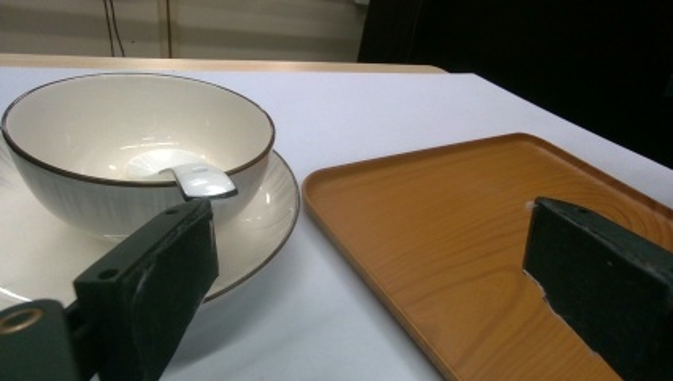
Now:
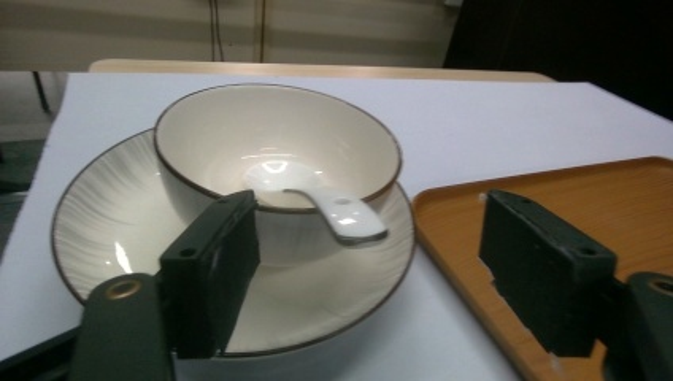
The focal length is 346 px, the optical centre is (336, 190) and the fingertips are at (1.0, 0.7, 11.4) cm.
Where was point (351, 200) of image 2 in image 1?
[209, 168]
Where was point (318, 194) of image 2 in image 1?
[182, 167]
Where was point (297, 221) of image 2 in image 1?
[163, 196]
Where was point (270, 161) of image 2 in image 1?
[155, 150]
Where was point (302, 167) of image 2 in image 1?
[188, 154]
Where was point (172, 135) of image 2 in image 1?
[29, 126]
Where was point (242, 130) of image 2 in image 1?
[120, 120]
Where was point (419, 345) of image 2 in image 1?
[306, 304]
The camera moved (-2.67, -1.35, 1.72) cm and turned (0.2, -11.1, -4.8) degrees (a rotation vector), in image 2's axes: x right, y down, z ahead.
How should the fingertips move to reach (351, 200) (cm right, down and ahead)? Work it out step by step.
In image 1: (209, 168)
Lens distortion: small
Without the rotation = (209, 168) rotated by (-0.2, 11.1, 4.8) degrees = (283, 163)
Parallax in x = 283 − 351 = -68 px
Pixels from centre = 283 − 336 = -53 px
Depth = (focal length × move right − pixels from centre × move ahead) ÷ parallax = (346 × (-2.67) − (-53) × 1.72) ÷ (-68) = (-923.82 − (-91.16)) ÷ (-68) = -832.66 ÷ (-68) = 12.2 cm
Right of the camera = (x − centre x) × depth ÷ focal length = (351 − 336) × 12.2 ÷ 346 = 0.5 cm
Down from the camera = (y − centre y) × depth ÷ focal length = (200 − 190) × 12.2 ÷ 346 = 0.4 cm
Offset = (right, down, depth) − fingertips = (0.5, 0.4, 12.2) − (1.0, 0.7, 11.4) = (-0.5, -0.3, 0.8) cm
Would closing now pinch that exact spot? maybe
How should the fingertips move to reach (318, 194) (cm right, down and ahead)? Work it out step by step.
In image 1: (182, 167)
Lens distortion: small
Without the rotation = (182, 167) rotated by (-0.2, 11.1, 4.8) degrees = (259, 160)
Parallax in x = 259 − 318 = -59 px
Pixels from centre = 259 − 336 = -77 px
Depth = (focal length × move right − pixels from centre × move ahead) ÷ parallax = (346 × (-2.67) − (-77) × 1.72) ÷ (-59) = (-923.82 − (-132.44)) ÷ (-59) = -791.38 ÷ (-59) = 13.4 cm
Right of the camera = (x − centre x) × depth ÷ focal length = (318 − 336) × 13.4 ÷ 346 = -0.7 cm
Down from the camera = (y − centre y) × depth ÷ focal length = (194 − 190) × 13.4 ÷ 346 = 0.2 cm
Offset = (right, down, depth) − fingertips = (-0.7, 0.2, 13.4) − (1.0, 0.7, 11.4) = (-1.7, -0.5, 2.0) cm
Would closing now pinch that exact spot? no
